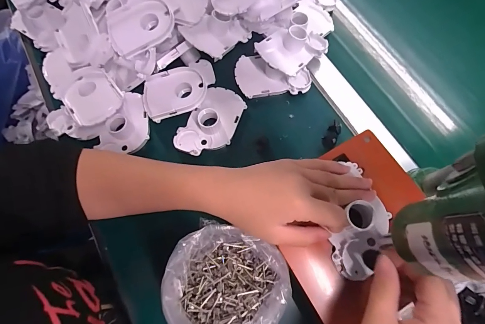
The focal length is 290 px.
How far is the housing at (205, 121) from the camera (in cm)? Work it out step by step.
Edge pixels: (233, 91), (188, 153)
True span ≈ 10.1 cm
Apparent span = sqrt((233 - 188)^2 + (153 - 91)^2) = 77 px
Distance from the camera = focal length * true span / apparent span = 290 * 10.1 / 77 = 38.0 cm
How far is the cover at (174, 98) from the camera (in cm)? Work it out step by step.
Edge pixels: (143, 106), (207, 84)
True span ≈ 9.1 cm
Apparent span = sqrt((207 - 143)^2 + (106 - 84)^2) = 68 px
Distance from the camera = focal length * true span / apparent span = 290 * 9.1 / 68 = 38.8 cm
